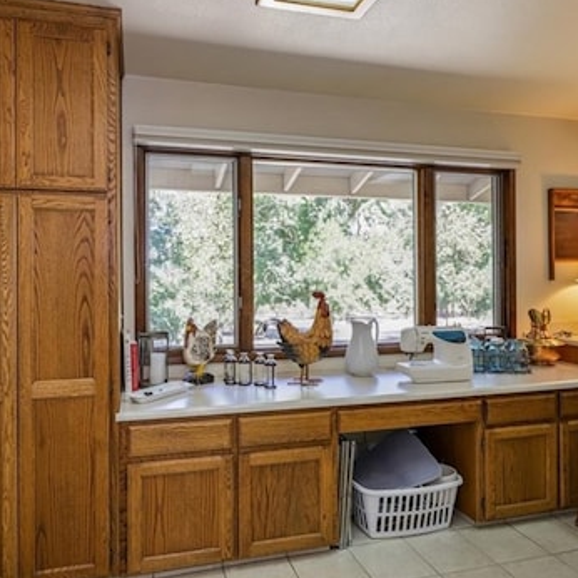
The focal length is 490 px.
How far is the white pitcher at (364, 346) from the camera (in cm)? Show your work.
Endpoints: (362, 317), (362, 376)
Physical size ≈ 34.8 cm
Size in pixels = 376 − 317 = 59 px
Distance = focal length × physical size / size in pixels = 490 × 34.8 / 59 = 289.0 cm
